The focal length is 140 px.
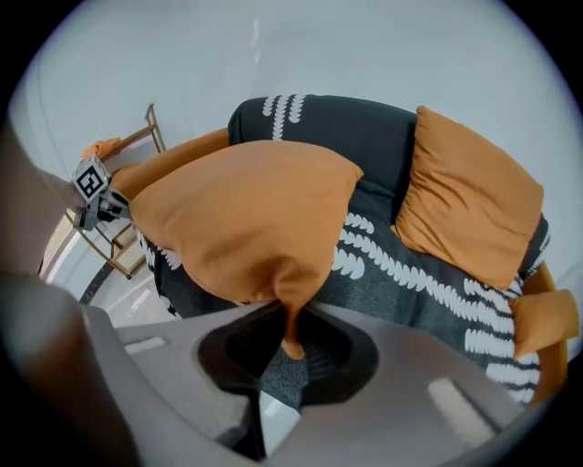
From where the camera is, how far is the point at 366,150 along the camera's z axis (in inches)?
14.02

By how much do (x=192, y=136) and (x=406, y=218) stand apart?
4.503 feet

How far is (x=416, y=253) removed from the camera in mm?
253

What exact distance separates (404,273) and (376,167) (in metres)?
0.318

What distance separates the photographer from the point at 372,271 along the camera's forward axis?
22.1 cm

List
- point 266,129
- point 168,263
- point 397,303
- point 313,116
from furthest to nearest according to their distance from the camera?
point 266,129
point 313,116
point 168,263
point 397,303

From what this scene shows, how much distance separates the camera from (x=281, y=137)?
46.7 centimetres

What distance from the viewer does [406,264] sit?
0.767 ft

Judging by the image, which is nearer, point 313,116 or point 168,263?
point 168,263

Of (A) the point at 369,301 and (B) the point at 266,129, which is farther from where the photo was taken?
(B) the point at 266,129

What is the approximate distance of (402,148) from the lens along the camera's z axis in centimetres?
30.0

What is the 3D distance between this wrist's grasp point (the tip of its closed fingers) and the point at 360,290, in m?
0.156

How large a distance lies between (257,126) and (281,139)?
14.2 centimetres

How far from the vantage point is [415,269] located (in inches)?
8.71

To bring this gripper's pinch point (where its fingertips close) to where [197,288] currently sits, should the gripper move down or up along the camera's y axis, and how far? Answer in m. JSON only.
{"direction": "down", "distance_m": 0.053}

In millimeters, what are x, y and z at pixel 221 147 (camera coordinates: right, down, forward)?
(-314, -383, 522)

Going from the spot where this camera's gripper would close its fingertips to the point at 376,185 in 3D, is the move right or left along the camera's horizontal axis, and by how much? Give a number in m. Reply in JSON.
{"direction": "right", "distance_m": 0.278}

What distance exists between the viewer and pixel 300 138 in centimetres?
43.6

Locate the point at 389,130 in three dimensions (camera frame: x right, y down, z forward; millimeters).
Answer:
(285, -297, 298)

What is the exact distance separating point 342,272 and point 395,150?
0.391 metres

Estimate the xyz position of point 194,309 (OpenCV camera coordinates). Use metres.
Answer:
(-0.179, 0.142, 0.203)

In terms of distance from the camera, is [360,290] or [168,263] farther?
[168,263]

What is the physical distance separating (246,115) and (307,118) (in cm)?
30.2

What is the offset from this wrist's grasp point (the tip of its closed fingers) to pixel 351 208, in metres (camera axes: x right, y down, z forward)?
(0.160, -0.115, 0.230)

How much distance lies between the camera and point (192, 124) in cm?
74.4

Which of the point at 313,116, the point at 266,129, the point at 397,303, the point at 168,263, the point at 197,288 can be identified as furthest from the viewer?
the point at 266,129

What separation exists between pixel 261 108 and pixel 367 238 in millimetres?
619
